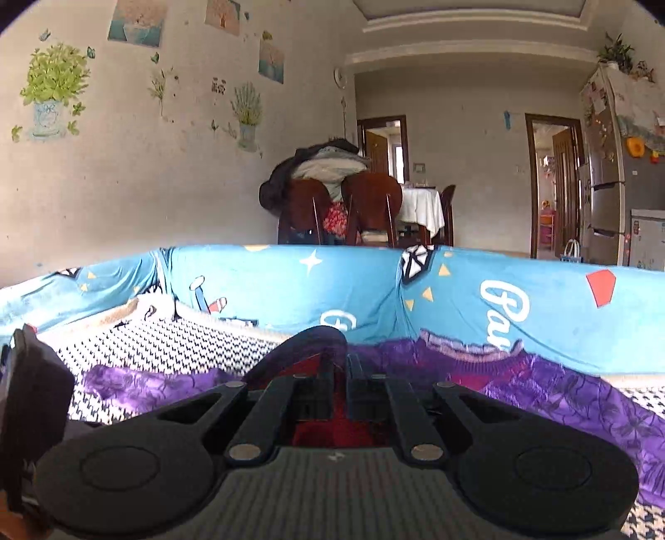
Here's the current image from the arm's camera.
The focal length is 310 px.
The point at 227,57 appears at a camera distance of 1.38m.
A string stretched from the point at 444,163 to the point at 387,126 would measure 1.01m.
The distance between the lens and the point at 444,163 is 3.71m.
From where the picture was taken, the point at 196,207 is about 1.42m away.
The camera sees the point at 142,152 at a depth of 1.08m.
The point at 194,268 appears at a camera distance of 0.76m.
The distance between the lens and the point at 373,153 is 4.32m.
